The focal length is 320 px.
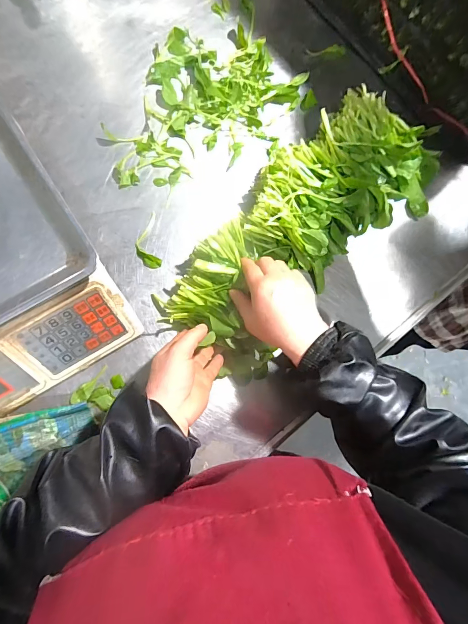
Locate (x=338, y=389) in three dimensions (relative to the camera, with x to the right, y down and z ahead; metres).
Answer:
(0.103, 0.076, 0.319)

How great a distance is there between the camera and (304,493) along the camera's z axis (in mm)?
236

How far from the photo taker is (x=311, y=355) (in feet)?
1.12

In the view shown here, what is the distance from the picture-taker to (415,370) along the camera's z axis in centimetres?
128.9

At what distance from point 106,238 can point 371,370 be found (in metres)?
0.37

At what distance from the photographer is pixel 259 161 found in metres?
0.49

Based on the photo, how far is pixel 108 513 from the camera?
258mm

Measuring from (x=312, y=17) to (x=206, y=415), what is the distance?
0.66m

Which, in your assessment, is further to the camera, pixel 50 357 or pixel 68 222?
pixel 50 357

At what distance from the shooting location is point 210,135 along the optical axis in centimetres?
48.7

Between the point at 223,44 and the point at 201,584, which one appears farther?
the point at 223,44

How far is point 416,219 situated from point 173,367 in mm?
446

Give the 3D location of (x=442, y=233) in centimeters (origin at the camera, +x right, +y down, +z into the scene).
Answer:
(33.6, -12.6, 52.9)

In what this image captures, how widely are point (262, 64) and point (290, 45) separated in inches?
2.88

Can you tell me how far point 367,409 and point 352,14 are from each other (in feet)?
1.99

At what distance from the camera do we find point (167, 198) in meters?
0.47

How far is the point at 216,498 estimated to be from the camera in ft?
0.82

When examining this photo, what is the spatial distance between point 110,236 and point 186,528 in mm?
366

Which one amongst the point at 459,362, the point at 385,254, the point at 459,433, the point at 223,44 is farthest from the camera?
the point at 459,362

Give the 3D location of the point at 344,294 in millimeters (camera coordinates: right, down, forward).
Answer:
(163, -26, 480)

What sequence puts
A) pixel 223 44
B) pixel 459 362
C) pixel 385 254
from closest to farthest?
pixel 223 44 → pixel 385 254 → pixel 459 362

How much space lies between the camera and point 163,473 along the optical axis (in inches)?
11.39
